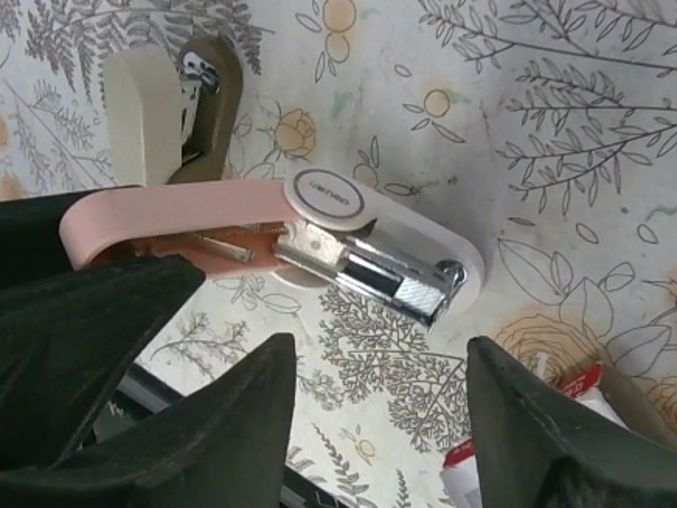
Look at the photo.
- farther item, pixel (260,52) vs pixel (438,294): pixel (260,52)
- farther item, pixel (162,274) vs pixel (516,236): pixel (516,236)
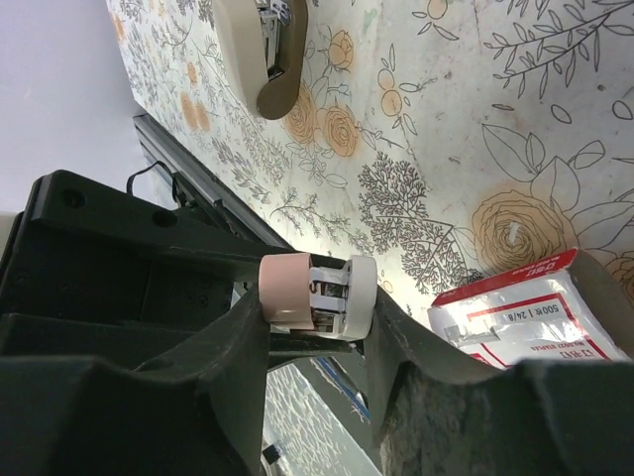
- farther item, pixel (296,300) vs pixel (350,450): pixel (350,450)
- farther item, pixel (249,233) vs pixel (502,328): pixel (249,233)
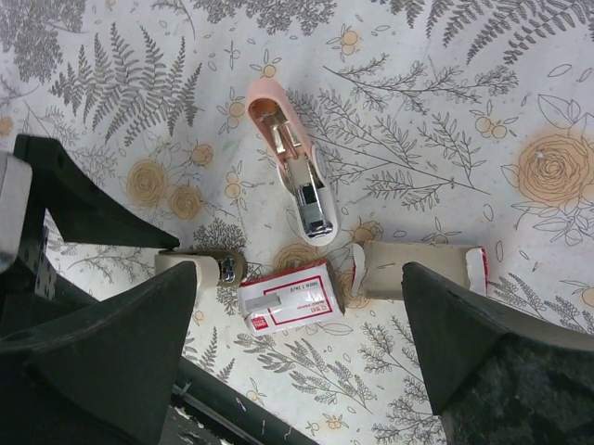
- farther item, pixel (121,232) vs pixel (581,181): pixel (121,232)
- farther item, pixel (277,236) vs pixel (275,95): pixel (277,236)
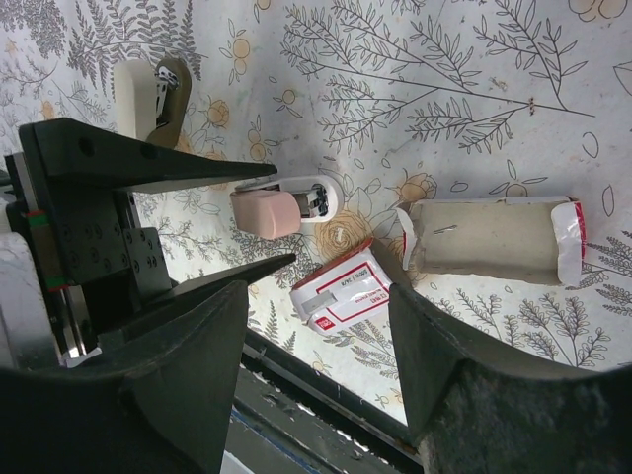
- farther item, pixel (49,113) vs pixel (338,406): pixel (49,113)
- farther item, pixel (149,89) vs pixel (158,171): pixel (149,89)
